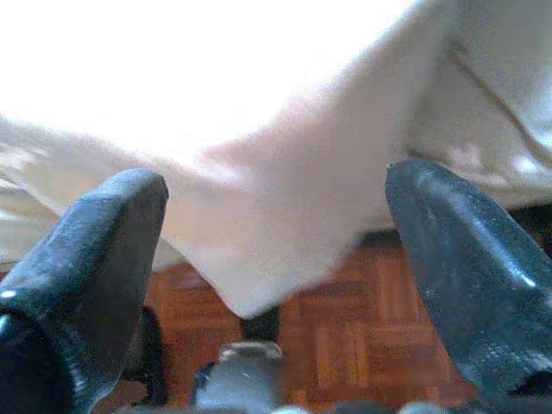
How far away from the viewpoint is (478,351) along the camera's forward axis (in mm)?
62

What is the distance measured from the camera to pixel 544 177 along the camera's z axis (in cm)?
25.9

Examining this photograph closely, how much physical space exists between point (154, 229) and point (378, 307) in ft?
2.330

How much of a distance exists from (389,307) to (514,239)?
0.722m

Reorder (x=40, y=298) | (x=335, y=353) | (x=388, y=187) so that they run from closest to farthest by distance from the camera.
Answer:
(x=40, y=298) → (x=388, y=187) → (x=335, y=353)

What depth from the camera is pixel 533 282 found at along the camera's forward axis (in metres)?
0.054

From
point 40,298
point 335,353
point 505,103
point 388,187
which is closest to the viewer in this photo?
point 40,298

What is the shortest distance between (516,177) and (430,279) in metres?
0.241

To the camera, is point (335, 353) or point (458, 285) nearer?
point (458, 285)

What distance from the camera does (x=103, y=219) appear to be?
6.5 cm

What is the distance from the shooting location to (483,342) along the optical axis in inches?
2.41

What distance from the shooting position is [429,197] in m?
0.075

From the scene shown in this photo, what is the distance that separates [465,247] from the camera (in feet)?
0.210

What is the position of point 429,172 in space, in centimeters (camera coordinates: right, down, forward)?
(3.5, -0.7, 8.0)

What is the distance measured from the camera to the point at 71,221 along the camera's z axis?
6.5 centimetres

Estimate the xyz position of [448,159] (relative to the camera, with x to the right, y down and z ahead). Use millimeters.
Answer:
(130, -33, 261)

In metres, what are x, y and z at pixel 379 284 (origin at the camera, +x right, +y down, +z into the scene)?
(0.216, 0.170, 0.728)

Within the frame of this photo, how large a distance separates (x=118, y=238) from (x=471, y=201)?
6.8 centimetres

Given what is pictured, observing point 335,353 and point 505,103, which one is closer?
point 505,103

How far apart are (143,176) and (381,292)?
0.713 meters

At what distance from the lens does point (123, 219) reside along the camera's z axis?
0.221 feet

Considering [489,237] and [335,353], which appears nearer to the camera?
[489,237]

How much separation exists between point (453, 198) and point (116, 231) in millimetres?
65
